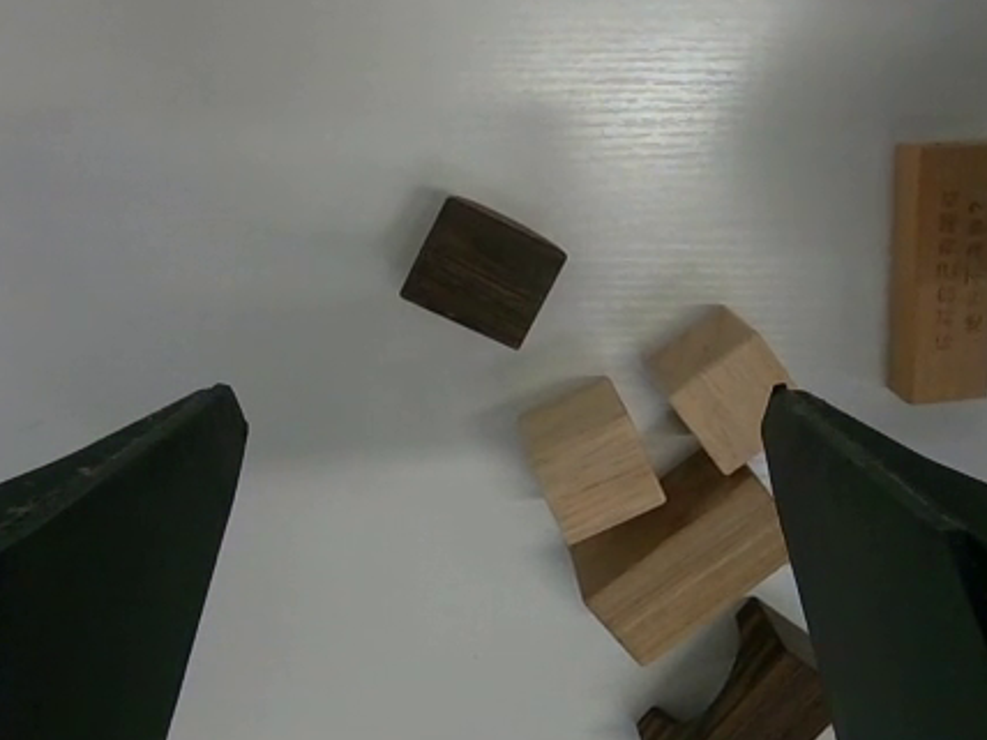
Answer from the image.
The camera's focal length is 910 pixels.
Does moving the dark brown cube at column 487, row 270 a short way to the left in the image take it farther from the light tan wooden cube at column 718, row 372?
=> yes
Assuming grippers parked at each side edge of the image and the closer one picks things up, will the right gripper pick up the light tan wooden cube at column 718, row 372?
=> yes
Reading the image from its top edge downward, does the light tan wooden cube at column 718, row 372 come before the bigger tan block at column 665, row 570?
=> yes
When passing the dark brown cube at column 487, row 270 over to the bigger tan block at column 665, row 570, does the object travel leftward in the photo?
=> no
